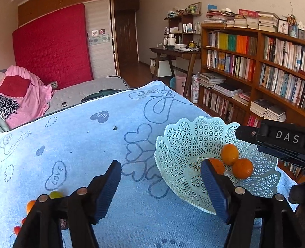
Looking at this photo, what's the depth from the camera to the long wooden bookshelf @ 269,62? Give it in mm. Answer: 829 millimeters
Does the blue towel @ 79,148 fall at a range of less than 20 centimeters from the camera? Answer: no
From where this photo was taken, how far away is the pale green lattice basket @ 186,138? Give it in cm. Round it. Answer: 28 centimeters
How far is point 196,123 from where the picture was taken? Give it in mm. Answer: 291 millimeters
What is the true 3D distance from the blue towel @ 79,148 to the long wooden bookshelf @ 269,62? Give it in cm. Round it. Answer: 136 centimeters
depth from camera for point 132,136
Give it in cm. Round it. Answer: 34 centimeters
